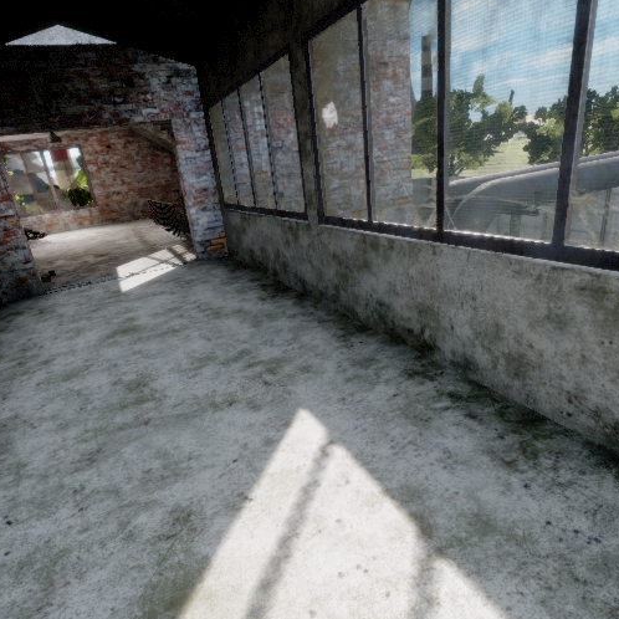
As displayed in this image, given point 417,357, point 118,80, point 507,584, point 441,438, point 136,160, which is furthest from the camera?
point 136,160

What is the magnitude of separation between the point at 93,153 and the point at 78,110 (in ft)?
33.8

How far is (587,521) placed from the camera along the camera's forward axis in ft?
5.11

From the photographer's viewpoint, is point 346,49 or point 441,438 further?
point 346,49

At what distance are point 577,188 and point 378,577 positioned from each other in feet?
26.5

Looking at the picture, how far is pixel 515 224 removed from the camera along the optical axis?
23.2ft

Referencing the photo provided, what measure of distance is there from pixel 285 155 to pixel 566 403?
6.06 metres

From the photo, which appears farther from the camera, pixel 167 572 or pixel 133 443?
pixel 133 443

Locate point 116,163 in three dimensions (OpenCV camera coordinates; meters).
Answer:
(-7.26, -5.48, 14.48)

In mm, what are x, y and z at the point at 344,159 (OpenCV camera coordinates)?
(641, -2802, 7474)

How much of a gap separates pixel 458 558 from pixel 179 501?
1.18 m

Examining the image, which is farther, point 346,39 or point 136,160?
point 136,160

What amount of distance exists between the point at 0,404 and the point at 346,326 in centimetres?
273

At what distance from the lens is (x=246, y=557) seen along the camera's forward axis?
1.52m

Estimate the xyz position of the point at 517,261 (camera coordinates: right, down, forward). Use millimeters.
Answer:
(1031, -240, 2046)

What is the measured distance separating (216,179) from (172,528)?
5693 mm

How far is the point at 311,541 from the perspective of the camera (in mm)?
1561

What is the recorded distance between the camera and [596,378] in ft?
6.09

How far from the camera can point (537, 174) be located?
276 inches

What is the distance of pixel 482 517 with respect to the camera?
1605 mm

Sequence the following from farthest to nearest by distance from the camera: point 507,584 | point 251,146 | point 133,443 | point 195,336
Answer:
point 251,146 → point 195,336 → point 133,443 → point 507,584

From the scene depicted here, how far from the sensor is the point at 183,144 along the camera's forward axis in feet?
20.0

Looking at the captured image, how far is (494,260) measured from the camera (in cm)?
216
